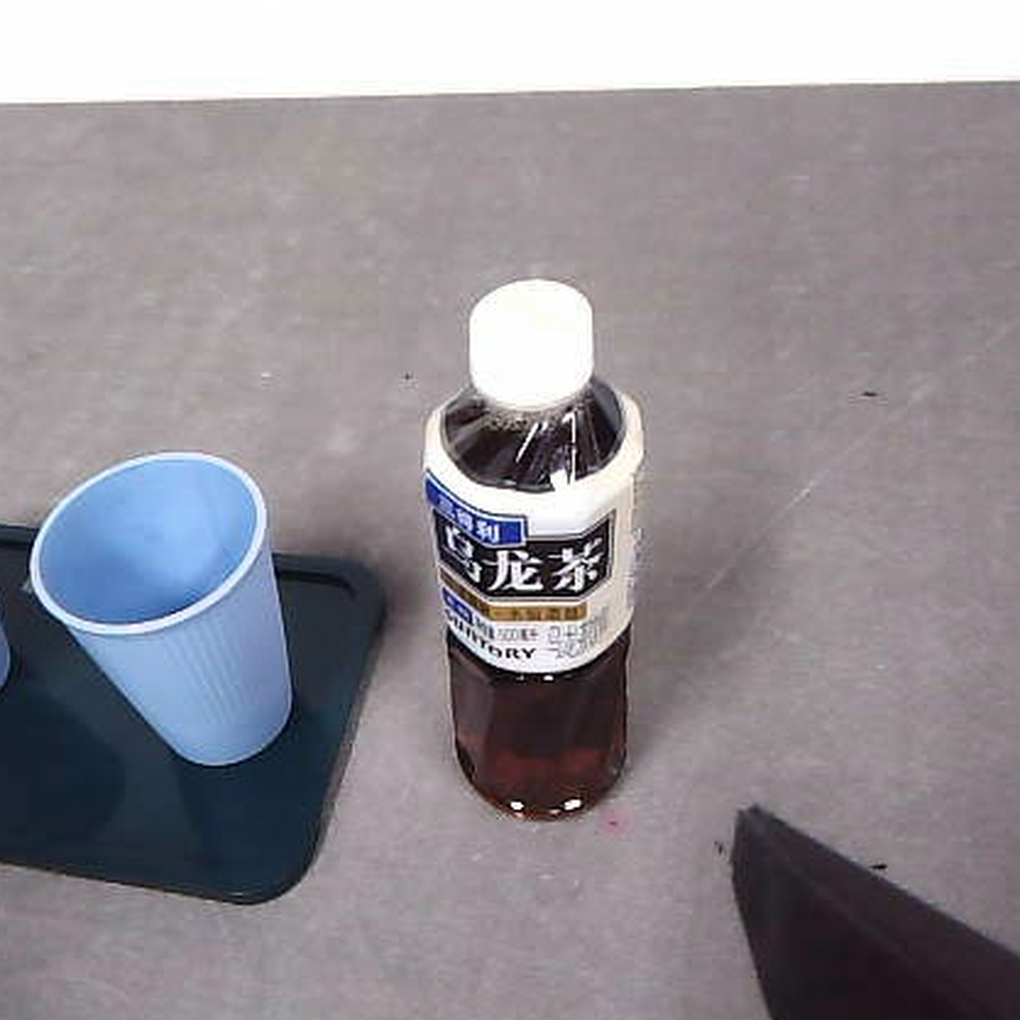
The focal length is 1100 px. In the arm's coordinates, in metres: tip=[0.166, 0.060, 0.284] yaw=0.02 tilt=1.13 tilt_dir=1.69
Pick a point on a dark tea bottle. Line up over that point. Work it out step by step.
Dark tea bottle: pixel (536, 551)
Going straight down, the gripper lands: below the image
Error right in the image ≈ 0.026 m
Error up in the image ≈ 0.141 m
Image right, in the arm's axes = (cos(yaw), sin(yaw)) = (cos(0.02), sin(0.02)) = (1.000, 0.020)
Image up, in the arm's axes = (-sin(yaw), cos(yaw)) = (-0.020, 1.000)
Move = error right · image right + error up · image up = 0.026 · (1.000, 0.020) + 0.141 · (-0.020, 1.000) = (0.023, 0.142) m
Goal = tip + move = (0.166, 0.060) + (0.023, 0.142) = (0.189, 0.202) m
Distance to move = √(0.023² + 0.142²) = 0.144 m
Lined up before the move (within 0.02 m)? 0.144 ≥ 0.02, so no
